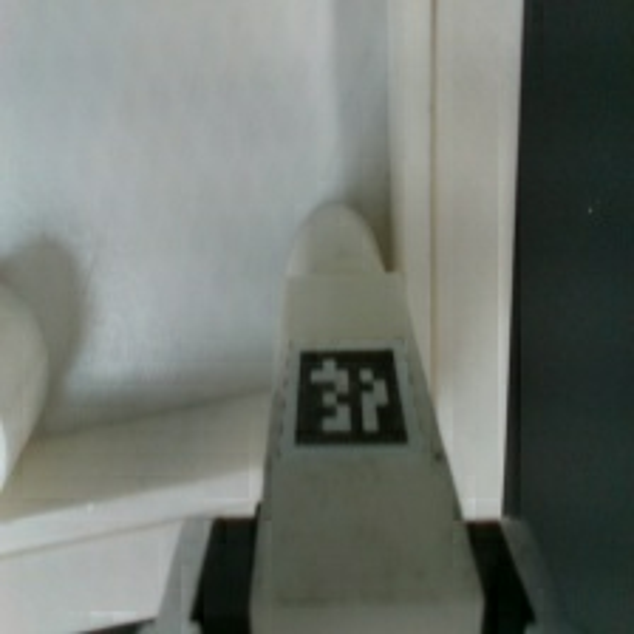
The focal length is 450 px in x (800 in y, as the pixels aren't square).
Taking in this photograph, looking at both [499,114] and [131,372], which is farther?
[131,372]

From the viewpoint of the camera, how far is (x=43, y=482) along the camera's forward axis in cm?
14.8

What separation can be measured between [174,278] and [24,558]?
0.222 feet

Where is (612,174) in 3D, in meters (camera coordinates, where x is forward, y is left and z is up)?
(0.150, -0.097, 0.026)

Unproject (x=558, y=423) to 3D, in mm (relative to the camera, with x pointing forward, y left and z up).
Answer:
(173, -91, -24)

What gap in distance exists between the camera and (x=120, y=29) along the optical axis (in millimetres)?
130

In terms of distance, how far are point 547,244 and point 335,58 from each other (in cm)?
8.2

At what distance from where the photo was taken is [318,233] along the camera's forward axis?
0.136m

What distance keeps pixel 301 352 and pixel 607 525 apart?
16.3 cm

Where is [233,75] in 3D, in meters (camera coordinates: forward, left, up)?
(0.134, 0.026, 0.040)

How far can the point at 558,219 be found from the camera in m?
0.153

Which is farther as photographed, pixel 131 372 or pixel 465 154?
pixel 131 372

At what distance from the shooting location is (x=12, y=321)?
0.147 m

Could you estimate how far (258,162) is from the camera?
0.140 metres

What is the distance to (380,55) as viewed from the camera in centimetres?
13.3

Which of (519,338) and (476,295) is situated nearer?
(476,295)

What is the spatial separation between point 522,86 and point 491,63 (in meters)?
0.039

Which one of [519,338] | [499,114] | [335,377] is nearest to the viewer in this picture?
[335,377]

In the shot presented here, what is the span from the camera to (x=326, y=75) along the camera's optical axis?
13.4 centimetres

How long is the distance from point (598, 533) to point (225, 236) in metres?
0.166

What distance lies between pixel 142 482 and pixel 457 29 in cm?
11.8

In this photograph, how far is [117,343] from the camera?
152 mm

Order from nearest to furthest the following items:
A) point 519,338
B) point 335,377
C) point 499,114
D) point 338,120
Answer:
point 335,377
point 499,114
point 338,120
point 519,338
